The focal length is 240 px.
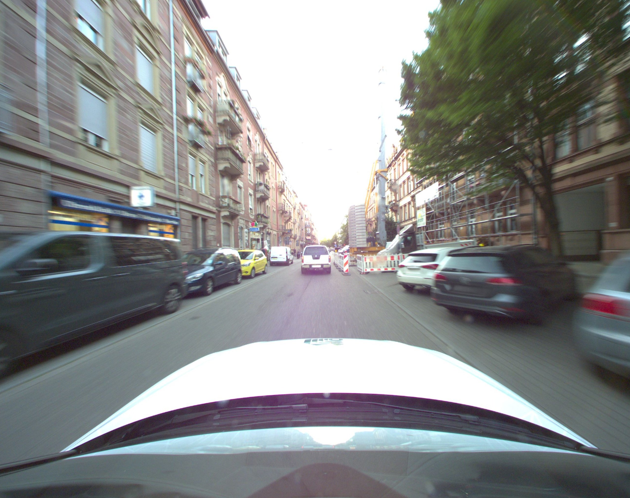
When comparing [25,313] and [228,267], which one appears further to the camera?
[228,267]

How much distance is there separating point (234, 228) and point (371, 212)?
164ft

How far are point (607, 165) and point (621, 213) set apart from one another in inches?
82.3

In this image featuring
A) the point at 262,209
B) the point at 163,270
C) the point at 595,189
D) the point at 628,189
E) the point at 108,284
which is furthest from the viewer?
the point at 262,209

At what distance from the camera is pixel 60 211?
23.9 ft

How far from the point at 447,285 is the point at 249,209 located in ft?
73.1

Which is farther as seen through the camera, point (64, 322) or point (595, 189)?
point (595, 189)

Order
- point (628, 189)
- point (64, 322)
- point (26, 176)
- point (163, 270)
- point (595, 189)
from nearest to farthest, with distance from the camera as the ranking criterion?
point (64, 322)
point (163, 270)
point (26, 176)
point (628, 189)
point (595, 189)

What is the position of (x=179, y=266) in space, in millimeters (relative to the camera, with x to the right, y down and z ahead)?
(-3548, 457, 6315)

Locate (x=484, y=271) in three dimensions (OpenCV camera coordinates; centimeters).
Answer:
(311, 40, 429)

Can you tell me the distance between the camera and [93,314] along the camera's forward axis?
3.90 m

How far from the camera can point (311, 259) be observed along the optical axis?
13956 mm

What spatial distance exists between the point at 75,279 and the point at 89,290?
303 millimetres

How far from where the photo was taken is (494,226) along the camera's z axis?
55.2ft

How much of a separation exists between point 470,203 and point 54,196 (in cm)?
2415

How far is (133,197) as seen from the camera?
9.70m

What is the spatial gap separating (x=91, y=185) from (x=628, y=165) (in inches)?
787

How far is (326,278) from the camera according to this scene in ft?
40.3

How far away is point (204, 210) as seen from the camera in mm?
15225

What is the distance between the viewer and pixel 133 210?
9666mm

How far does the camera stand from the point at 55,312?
3.38m

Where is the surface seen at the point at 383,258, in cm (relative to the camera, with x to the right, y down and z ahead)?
(403, 56, 1388)

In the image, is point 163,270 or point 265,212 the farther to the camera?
point 265,212
